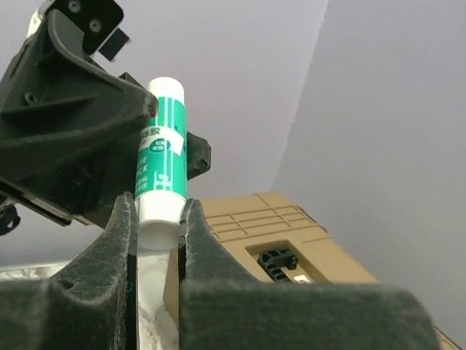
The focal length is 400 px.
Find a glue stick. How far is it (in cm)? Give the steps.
Location: (162, 176)
Edges: (138, 163), (186, 163)
Apparent size = 186 − 138 = 48 px
Real size ≈ 1.8 cm
Distance from the camera = focal length × real size / apparent size = 400 × 1.8 / 48 = 15.0 cm
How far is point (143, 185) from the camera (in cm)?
13.9
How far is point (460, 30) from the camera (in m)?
0.553
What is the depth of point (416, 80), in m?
0.615
